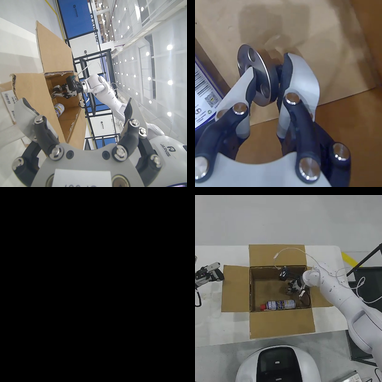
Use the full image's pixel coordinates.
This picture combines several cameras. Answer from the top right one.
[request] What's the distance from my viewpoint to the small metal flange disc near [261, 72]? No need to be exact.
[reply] 0.12 m.
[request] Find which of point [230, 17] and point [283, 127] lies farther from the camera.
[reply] Point [230, 17].
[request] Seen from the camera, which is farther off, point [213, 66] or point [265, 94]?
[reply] Point [213, 66].
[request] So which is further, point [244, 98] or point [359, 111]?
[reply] Point [359, 111].
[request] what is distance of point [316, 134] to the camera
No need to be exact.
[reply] 0.08 m.
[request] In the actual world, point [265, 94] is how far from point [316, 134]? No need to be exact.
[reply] 0.06 m.
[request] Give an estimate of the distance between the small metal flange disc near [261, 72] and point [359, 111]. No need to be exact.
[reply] 0.10 m.
